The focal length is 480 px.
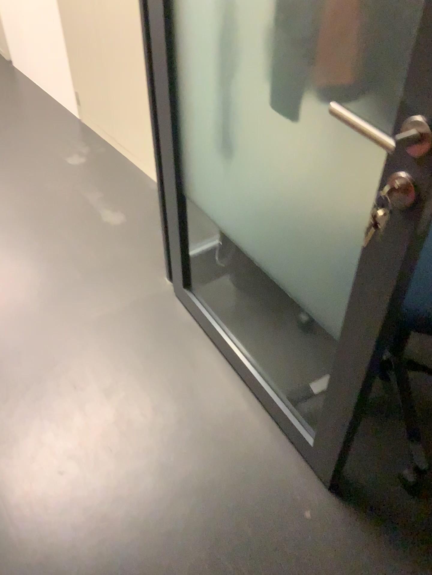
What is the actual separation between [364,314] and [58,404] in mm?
1067

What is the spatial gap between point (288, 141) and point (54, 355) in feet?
3.82

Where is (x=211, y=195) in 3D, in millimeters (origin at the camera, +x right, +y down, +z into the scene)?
(-10, -242, 1354)

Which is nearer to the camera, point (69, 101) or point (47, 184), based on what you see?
point (47, 184)

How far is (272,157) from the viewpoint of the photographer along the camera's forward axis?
103 centimetres

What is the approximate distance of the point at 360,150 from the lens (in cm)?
80

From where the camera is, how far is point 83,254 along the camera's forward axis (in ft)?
6.98

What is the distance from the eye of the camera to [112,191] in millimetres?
2531

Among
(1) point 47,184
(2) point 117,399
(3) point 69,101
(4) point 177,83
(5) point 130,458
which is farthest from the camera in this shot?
(3) point 69,101

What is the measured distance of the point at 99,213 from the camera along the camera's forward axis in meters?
2.37

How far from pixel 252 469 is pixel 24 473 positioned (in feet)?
2.14

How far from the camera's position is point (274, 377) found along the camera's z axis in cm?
160

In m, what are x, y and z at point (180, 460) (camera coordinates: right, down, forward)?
(-0.10, 0.52, 1.40)

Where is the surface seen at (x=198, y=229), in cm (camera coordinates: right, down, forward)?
(-8, -24, 222)

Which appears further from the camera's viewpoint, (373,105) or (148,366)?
(148,366)

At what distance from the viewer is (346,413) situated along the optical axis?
110cm

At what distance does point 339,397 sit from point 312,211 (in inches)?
17.0

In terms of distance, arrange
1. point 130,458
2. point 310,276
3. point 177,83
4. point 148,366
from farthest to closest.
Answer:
point 148,366
point 130,458
point 177,83
point 310,276

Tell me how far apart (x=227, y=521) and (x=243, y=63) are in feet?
3.69

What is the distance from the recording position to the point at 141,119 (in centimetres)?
242

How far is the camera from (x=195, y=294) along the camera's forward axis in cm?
189

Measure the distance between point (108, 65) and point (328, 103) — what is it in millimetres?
1960
